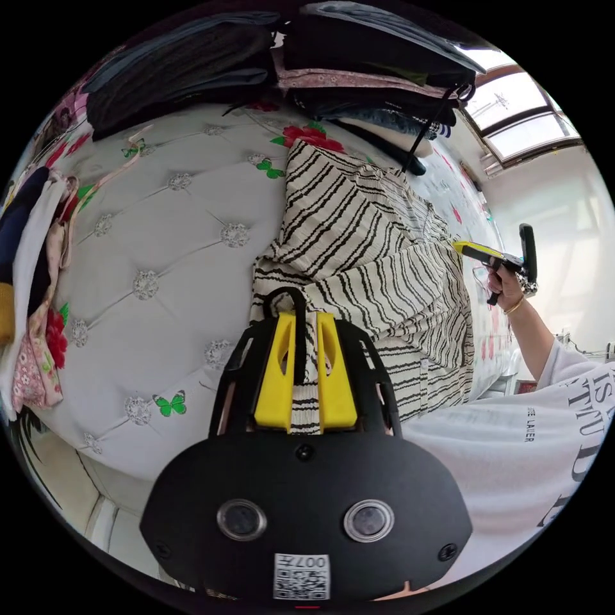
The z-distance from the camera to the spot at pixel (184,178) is 16 centimeters.
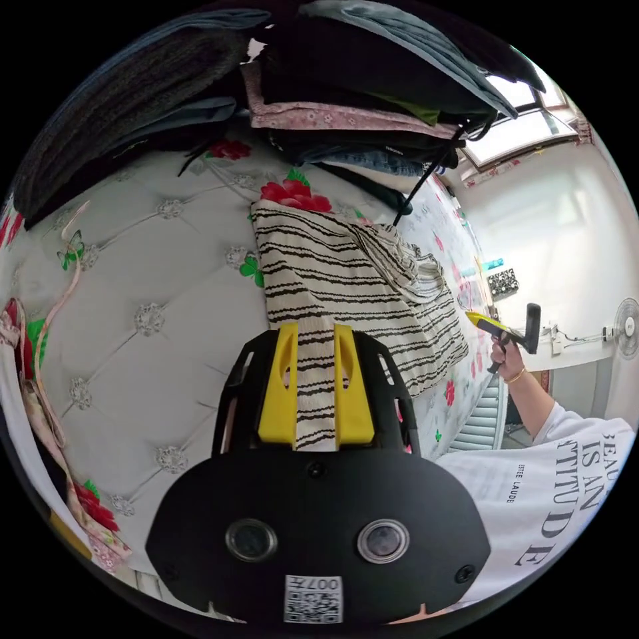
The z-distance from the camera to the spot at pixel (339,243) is 27 centimeters.
